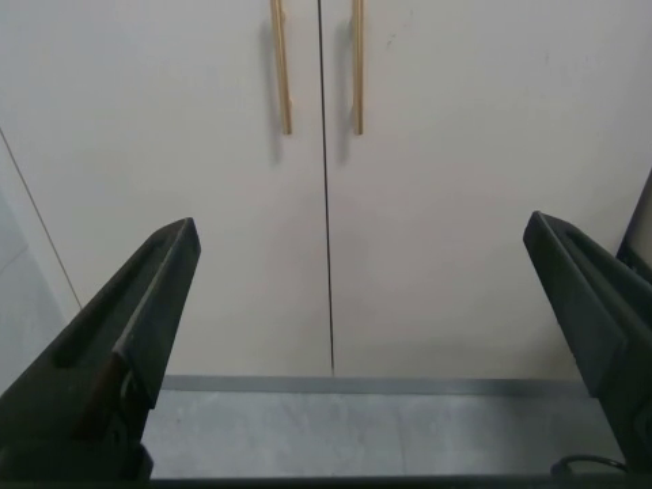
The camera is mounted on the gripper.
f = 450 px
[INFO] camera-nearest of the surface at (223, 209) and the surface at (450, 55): the surface at (450, 55)
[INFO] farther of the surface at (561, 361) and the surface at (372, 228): the surface at (561, 361)
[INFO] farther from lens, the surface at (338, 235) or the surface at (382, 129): the surface at (338, 235)
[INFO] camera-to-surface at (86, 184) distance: 0.591 meters
